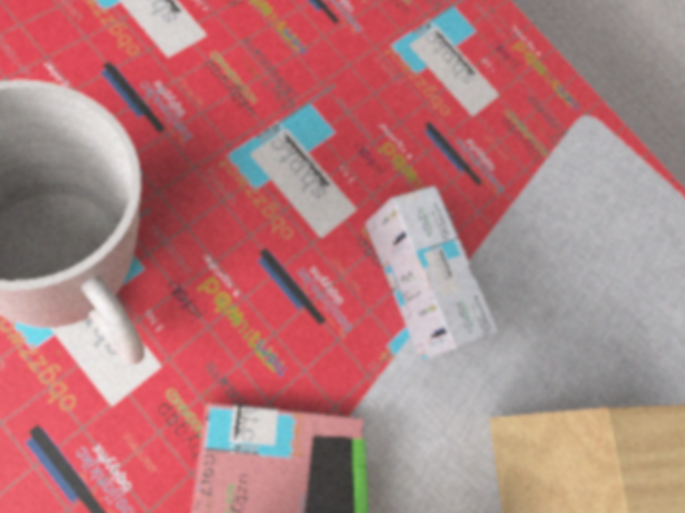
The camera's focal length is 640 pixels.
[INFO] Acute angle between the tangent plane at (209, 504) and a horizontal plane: 0°
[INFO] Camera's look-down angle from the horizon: 66°
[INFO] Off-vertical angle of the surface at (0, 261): 90°
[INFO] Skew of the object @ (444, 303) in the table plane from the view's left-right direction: 68°
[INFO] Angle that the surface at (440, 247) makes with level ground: 0°
